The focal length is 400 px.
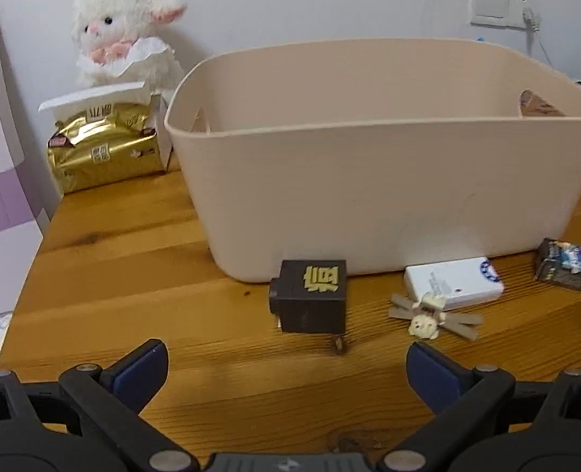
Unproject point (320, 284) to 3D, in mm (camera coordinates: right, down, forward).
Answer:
(17, 27, 223)

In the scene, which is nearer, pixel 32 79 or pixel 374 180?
pixel 374 180

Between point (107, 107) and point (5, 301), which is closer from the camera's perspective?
point (107, 107)

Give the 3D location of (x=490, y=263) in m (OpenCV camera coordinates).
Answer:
(0.144, 0.019, 0.261)

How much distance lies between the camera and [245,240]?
0.234m

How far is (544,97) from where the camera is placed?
27.6 cm

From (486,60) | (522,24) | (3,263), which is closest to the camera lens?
(486,60)

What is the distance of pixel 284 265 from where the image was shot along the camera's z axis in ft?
0.776

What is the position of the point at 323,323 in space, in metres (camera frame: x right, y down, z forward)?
(0.019, 0.050, 0.227)

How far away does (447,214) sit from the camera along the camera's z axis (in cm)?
22.0

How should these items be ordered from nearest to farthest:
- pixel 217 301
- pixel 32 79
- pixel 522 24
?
pixel 217 301 < pixel 32 79 < pixel 522 24

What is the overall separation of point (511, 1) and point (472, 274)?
64.0cm

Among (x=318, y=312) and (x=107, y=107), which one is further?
(x=107, y=107)

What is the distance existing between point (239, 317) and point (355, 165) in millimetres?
121

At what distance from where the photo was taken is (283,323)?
0.231m

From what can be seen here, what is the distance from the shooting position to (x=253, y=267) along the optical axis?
25.1cm

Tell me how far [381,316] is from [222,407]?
10.9 centimetres

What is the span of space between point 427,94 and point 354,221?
22.1 cm

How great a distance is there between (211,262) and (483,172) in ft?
0.648

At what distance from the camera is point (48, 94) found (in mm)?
528

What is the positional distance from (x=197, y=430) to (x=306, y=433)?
2.28 inches

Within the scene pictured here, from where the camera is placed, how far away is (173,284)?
28.0 cm

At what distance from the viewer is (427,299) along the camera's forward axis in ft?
0.732
